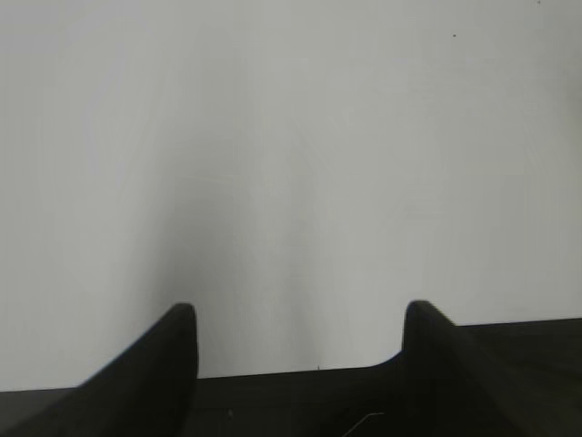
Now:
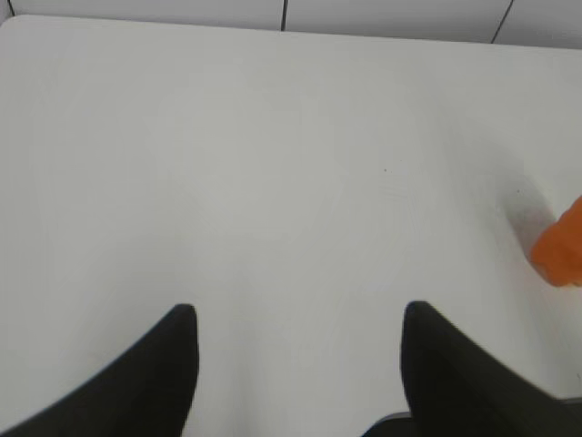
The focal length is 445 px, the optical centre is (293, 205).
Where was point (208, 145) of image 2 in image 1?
[238, 40]
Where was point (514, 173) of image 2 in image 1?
out of view
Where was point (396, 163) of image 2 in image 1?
[480, 39]
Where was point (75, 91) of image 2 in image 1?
out of view
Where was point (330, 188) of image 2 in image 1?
[388, 87]
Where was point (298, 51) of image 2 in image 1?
out of view
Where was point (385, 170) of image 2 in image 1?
[462, 52]
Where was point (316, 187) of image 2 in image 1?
[371, 86]
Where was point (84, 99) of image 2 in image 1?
out of view
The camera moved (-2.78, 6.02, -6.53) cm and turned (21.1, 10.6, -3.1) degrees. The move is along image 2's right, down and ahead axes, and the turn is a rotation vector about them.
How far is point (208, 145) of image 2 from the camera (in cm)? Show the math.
Same point in image 1: (238, 40)
Lens distortion: small
With the camera's turn undone = (238, 40) rotated by (-21.1, -10.6, 3.1) degrees = (162, 204)
Shift in y = 204 - 145 = 59 px
Pixels from centre = 204 - 205 = -1 px
Depth = (focal length * move down - pixels from centre * move ahead) / shift = (445 * 6.02 - (-1) * (-6.53)) / 59 = (2678.9 - 6.53) / 59 = 2672.37 / 59 = 45.3 cm
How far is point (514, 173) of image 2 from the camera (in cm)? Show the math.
Same point in image 1: out of view, so can't triangulate
Depth by eye ≈ 48.5 cm
